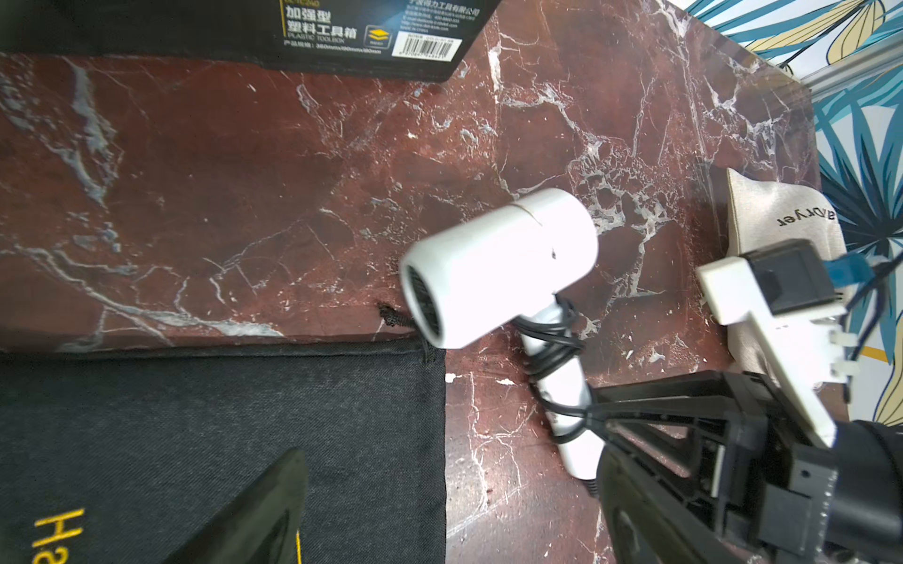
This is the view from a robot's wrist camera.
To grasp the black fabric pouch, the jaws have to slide left.
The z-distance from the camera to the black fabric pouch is 15 cm.
